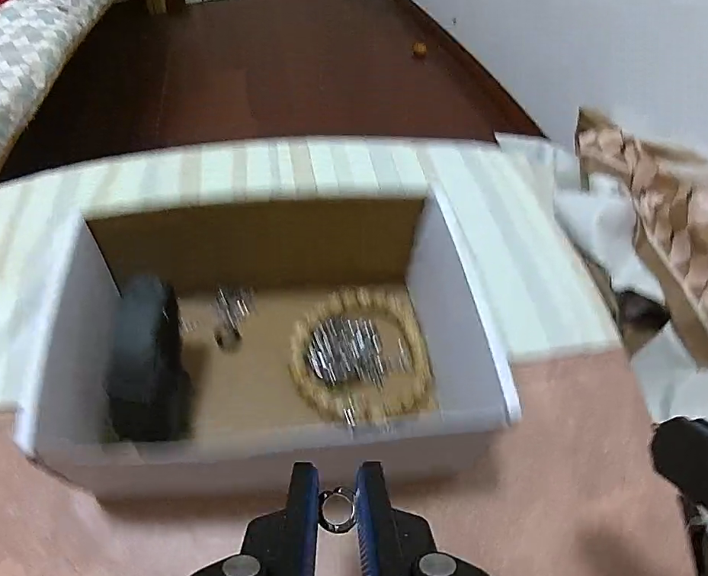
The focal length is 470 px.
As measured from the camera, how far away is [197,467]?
14.9 cm

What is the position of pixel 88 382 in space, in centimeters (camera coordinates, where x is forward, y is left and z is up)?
(18.3, 12.0, -4.0)

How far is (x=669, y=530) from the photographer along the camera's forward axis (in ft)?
0.636

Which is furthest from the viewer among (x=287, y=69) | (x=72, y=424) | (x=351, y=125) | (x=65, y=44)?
(x=287, y=69)

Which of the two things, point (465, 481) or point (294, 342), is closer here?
point (465, 481)

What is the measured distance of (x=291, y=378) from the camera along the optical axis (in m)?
0.230

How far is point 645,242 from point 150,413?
79.9 centimetres

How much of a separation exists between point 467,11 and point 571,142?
692 millimetres

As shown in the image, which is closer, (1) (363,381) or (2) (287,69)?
(1) (363,381)

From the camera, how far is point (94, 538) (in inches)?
6.58

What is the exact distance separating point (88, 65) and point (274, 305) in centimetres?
168.1

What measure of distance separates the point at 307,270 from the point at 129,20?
211.2cm

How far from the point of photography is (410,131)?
1187 millimetres

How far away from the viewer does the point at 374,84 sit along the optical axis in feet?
4.395

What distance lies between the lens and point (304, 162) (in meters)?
0.340

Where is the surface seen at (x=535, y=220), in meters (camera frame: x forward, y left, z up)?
(0.330, -0.135, 0.053)

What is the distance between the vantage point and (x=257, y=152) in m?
0.344

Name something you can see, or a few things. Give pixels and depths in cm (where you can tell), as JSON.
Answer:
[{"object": "black band", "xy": [148, 362]}, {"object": "box", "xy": [254, 461], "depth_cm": 15.2}, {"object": "bead bracelet", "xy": [361, 355]}, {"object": "ring", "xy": [336, 511]}]
